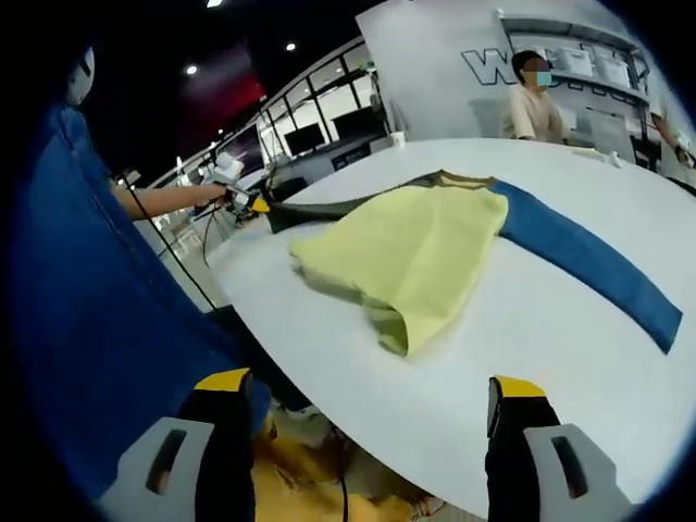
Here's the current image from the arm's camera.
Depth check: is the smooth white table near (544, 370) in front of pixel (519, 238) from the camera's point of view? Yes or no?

yes

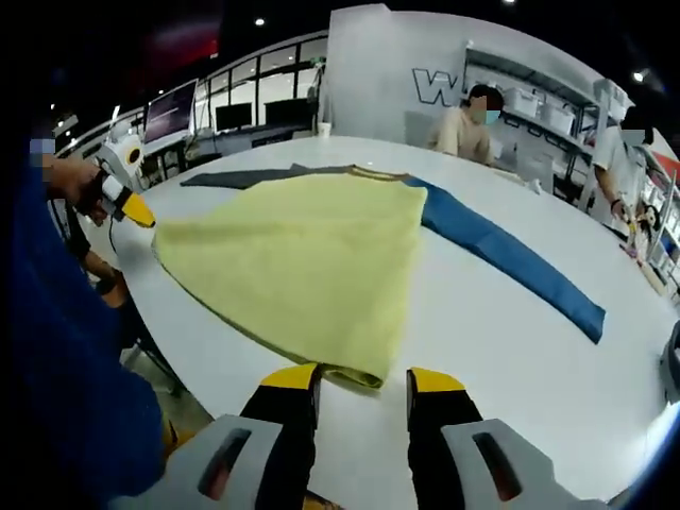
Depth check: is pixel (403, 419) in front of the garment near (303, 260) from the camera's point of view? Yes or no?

yes

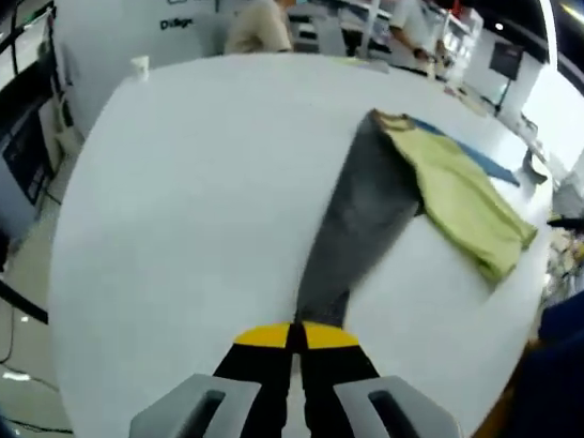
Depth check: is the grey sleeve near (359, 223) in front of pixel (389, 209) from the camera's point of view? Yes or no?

yes

